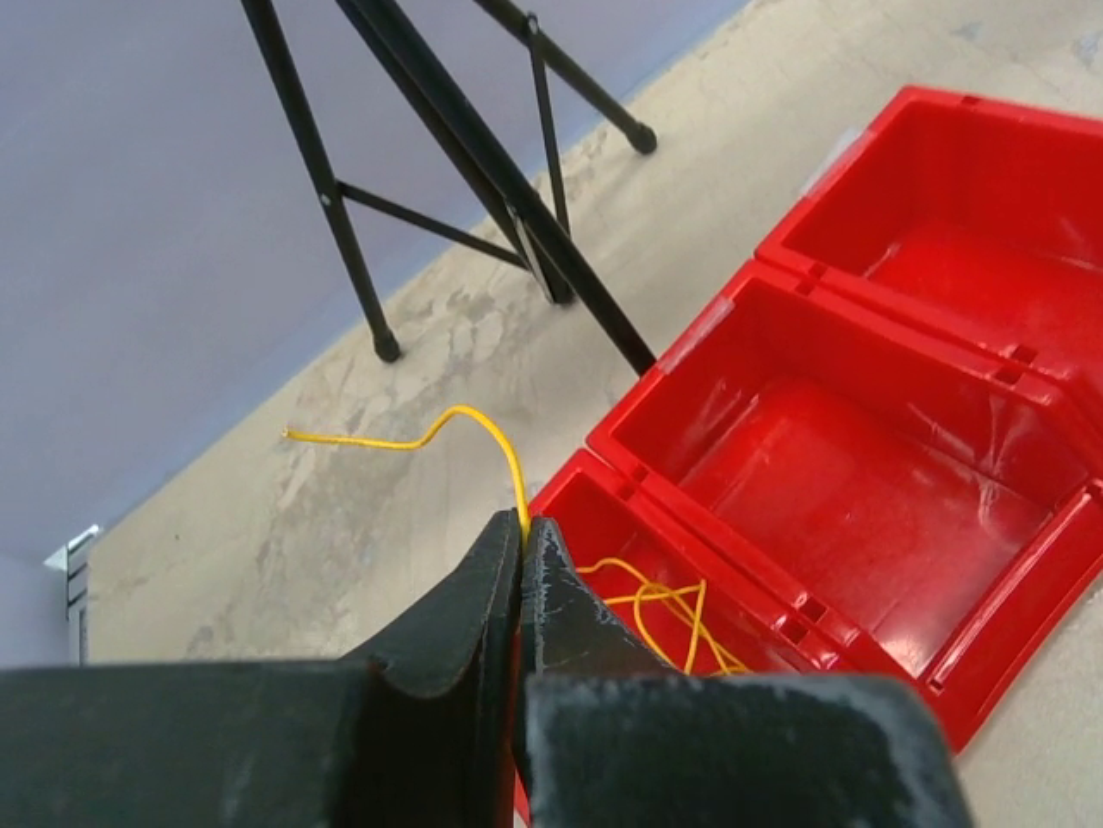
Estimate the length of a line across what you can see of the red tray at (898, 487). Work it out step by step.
True span ≈ 17.9 cm
Edge pixels: (693, 325), (1062, 611)
Span in pixels = √((1062 − 693)² + (611 − 325)²) = 467 px
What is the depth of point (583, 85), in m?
0.429
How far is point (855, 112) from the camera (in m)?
0.439
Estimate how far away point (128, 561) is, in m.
0.548
